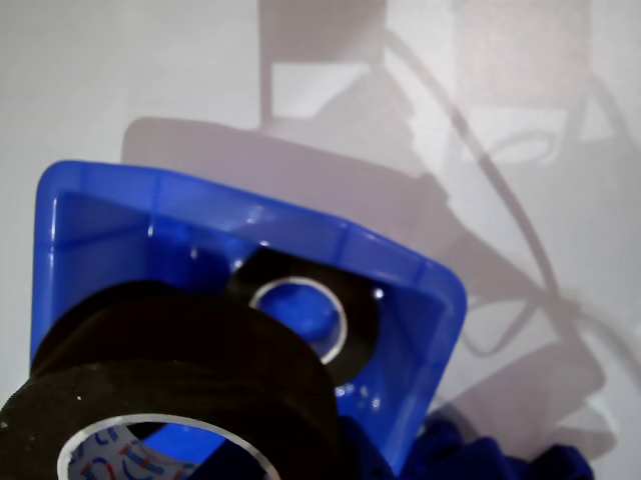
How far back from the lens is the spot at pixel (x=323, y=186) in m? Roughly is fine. ~0.16 m
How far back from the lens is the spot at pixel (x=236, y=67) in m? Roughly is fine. ~0.15 m
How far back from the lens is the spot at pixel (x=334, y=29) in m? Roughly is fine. ~0.14 m
